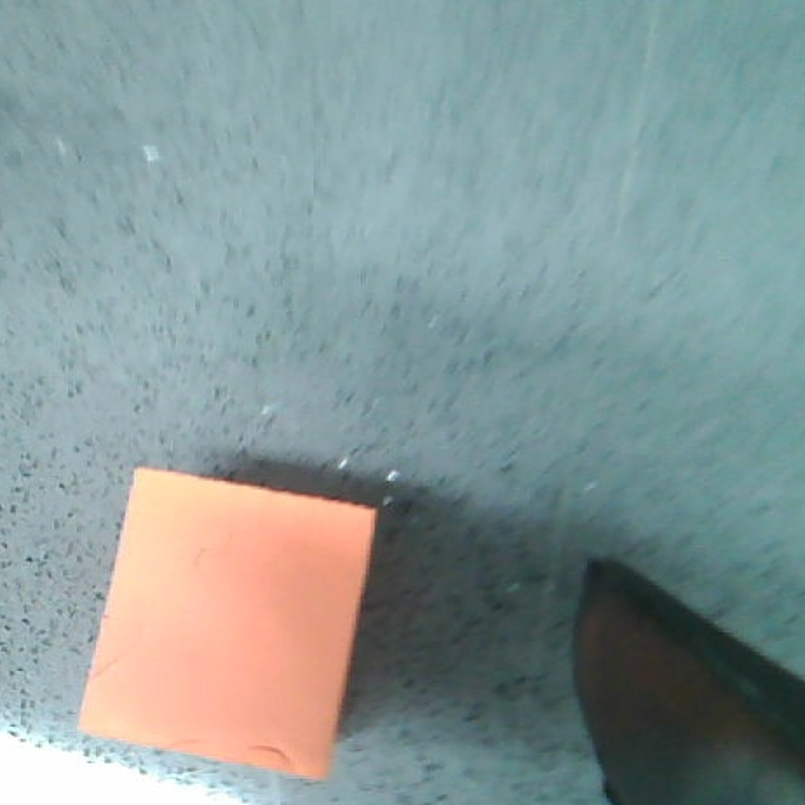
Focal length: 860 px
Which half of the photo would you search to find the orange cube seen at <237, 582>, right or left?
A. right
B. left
B.
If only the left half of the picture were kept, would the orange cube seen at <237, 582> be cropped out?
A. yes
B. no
B.
